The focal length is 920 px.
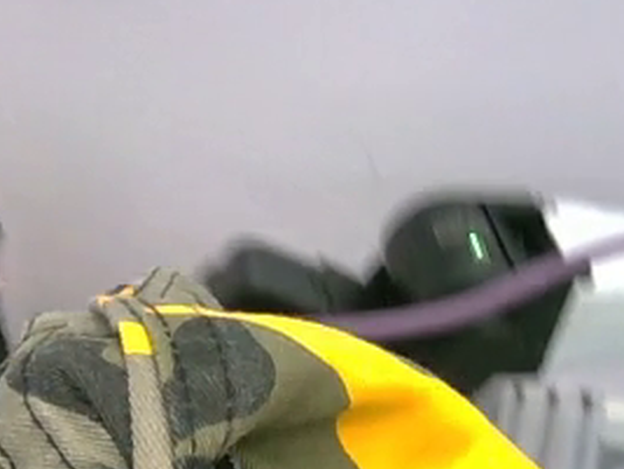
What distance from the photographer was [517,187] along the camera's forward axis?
77.4 centimetres

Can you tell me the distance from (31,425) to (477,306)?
0.943 feet

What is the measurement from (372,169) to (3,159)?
1.179ft

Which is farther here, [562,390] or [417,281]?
[562,390]

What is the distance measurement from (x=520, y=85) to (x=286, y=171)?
20.5 centimetres

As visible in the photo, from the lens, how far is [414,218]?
0.431m

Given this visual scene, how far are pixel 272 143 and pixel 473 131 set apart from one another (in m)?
0.165

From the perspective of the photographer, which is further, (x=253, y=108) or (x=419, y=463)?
(x=253, y=108)

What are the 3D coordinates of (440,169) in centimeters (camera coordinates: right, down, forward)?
(10.2, -5.1, 78.1)

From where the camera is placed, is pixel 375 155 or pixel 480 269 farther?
pixel 375 155

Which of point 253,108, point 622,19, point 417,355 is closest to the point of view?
point 417,355

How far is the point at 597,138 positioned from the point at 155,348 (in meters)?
0.663

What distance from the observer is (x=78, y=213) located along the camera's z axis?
0.898 meters

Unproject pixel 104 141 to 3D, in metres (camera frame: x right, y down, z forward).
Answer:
(-0.190, -0.085, 0.836)

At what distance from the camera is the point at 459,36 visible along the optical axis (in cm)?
71.2

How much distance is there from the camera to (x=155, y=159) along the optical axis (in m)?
0.837

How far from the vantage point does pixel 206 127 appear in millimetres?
803

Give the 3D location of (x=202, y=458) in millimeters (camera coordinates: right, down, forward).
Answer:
(-14, 28, 113)

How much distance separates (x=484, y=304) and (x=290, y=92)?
41.8 cm

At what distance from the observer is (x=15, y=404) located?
119 millimetres

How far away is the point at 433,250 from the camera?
414mm

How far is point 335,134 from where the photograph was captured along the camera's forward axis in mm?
782

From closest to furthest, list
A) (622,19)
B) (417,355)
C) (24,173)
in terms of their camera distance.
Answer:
(417,355), (622,19), (24,173)
